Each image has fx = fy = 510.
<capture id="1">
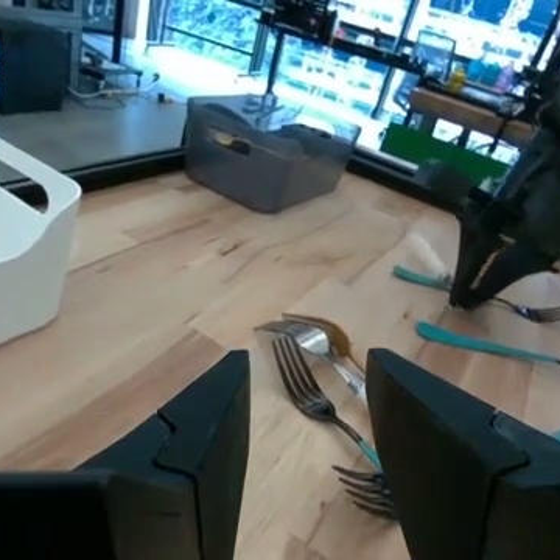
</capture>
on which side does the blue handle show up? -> Right
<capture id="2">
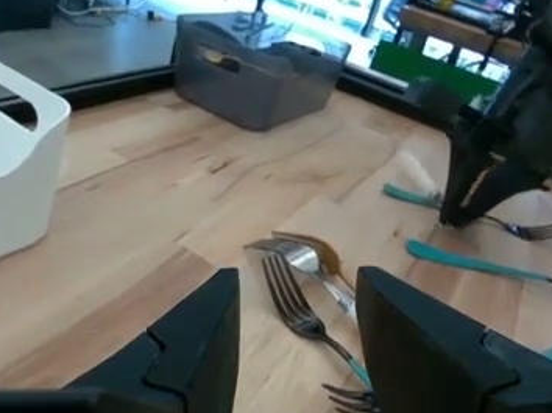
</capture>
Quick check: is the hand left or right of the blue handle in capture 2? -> Left
